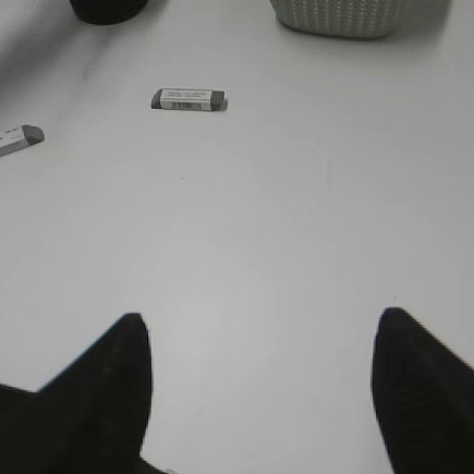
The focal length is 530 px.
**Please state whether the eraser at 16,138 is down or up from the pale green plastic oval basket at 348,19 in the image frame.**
Down.

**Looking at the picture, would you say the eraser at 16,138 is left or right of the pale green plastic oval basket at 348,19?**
Left.

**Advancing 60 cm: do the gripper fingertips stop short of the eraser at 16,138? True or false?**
False.

